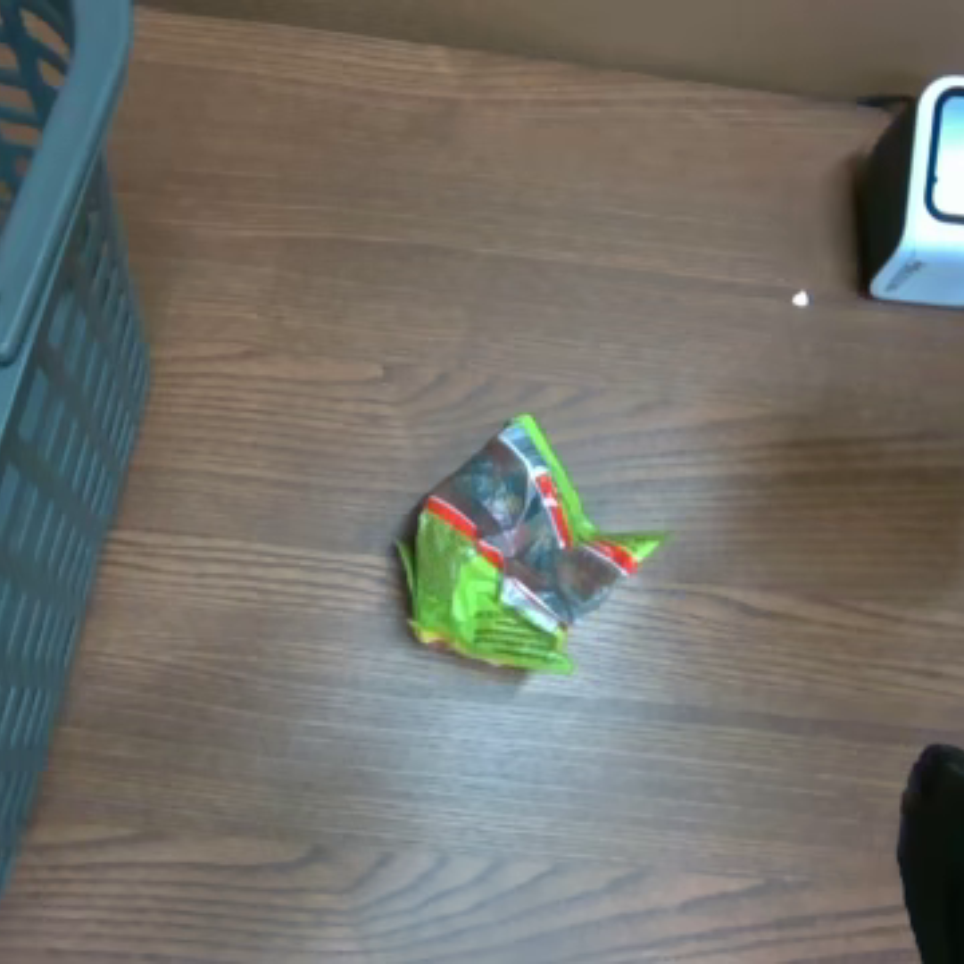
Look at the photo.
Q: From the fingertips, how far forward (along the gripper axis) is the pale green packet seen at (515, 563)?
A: About 34.4 cm
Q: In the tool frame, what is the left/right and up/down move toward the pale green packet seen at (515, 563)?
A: 4.5 cm right, then 18.0 cm down
